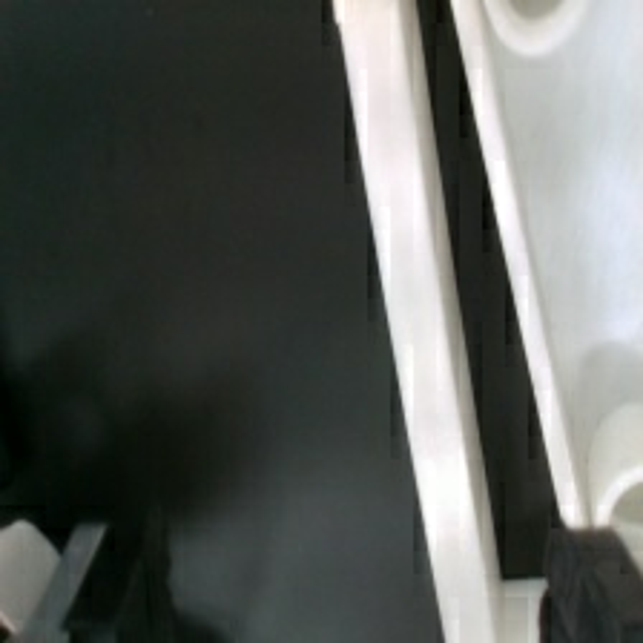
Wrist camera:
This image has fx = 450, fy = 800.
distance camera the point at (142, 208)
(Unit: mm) Around 240 mm.
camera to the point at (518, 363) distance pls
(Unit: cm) About 18.2 cm from the camera.
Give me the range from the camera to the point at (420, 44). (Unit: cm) That's 17.0 cm.
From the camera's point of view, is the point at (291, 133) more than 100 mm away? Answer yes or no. yes
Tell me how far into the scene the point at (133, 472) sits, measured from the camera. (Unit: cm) Its depth is about 28.5 cm.
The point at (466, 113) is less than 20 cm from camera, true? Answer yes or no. yes
